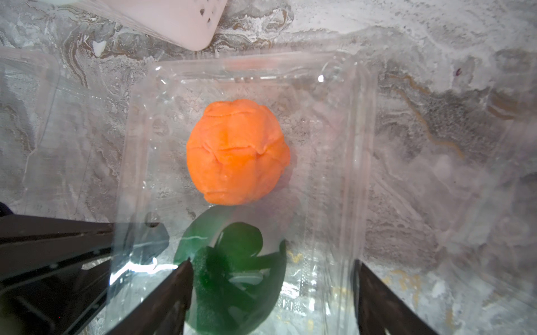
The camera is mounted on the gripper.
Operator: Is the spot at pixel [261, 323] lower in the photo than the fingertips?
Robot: yes
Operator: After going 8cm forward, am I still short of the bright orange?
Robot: no
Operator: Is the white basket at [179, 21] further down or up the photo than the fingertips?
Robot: up
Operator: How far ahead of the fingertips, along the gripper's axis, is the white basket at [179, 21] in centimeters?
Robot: roughly 9cm
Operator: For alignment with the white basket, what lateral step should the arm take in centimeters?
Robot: 6cm left
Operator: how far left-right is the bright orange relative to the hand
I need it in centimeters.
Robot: 2cm left
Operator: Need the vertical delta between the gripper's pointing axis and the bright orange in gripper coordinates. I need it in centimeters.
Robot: 4cm up
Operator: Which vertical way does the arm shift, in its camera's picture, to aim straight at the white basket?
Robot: up
